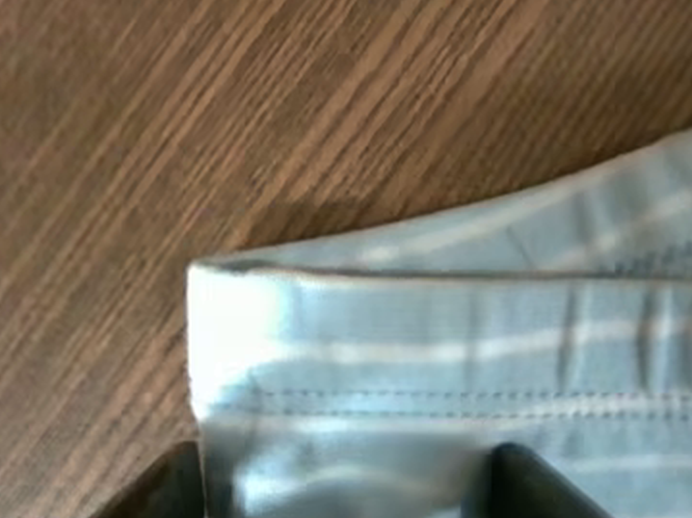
Prompt: Estimate the distance between the camera and the clothes at (x=621, y=343). No need to be exact. Use a full sentence.
Response: Looking through the camera, the clothes at (x=621, y=343) are about 9 cm away.

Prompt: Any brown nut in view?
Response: No.

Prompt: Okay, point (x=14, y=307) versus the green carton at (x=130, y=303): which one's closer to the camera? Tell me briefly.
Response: There isn't a green carton in this view.

